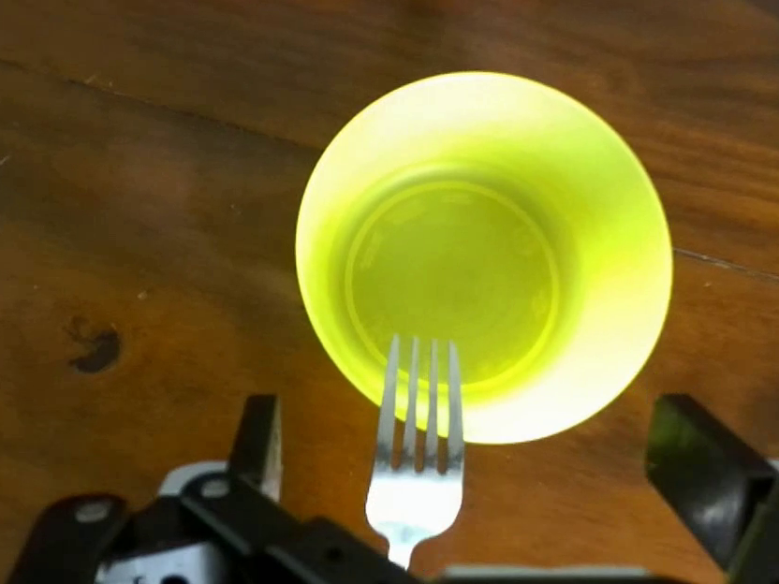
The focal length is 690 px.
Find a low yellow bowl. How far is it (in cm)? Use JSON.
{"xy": [606, 299], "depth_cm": 23.6}
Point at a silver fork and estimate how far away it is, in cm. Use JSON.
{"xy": [415, 501], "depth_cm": 20.3}
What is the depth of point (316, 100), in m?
0.270
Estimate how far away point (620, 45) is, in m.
0.283
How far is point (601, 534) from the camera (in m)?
0.252
